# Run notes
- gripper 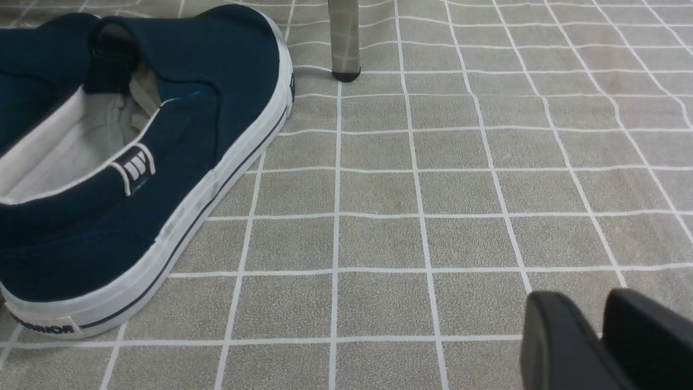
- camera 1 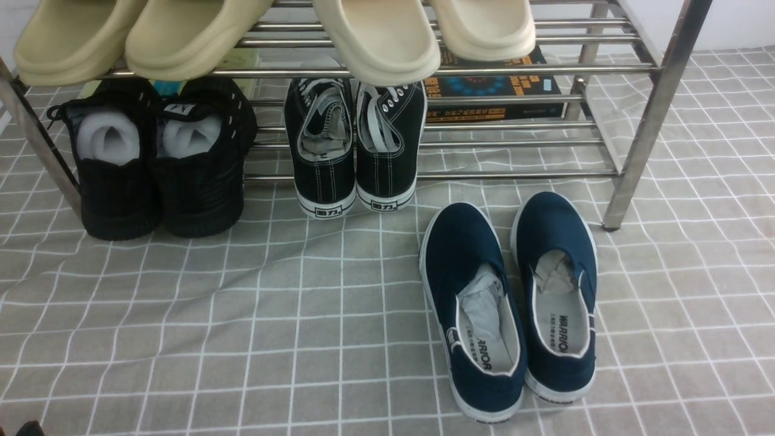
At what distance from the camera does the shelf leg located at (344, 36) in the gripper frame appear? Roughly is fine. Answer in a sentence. The shelf leg located at (344, 36) in the gripper frame is at a depth of 39cm.
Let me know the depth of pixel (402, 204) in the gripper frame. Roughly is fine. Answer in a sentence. Seen from the camera, pixel (402, 204) in the gripper frame lies at a depth of 31cm.
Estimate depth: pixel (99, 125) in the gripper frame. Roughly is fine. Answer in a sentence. The camera sees pixel (99, 125) in the gripper frame at a depth of 31cm.
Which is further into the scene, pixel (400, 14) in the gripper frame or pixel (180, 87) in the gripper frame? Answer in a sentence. Out of pixel (400, 14) in the gripper frame and pixel (180, 87) in the gripper frame, the one further from the camera is pixel (400, 14) in the gripper frame.
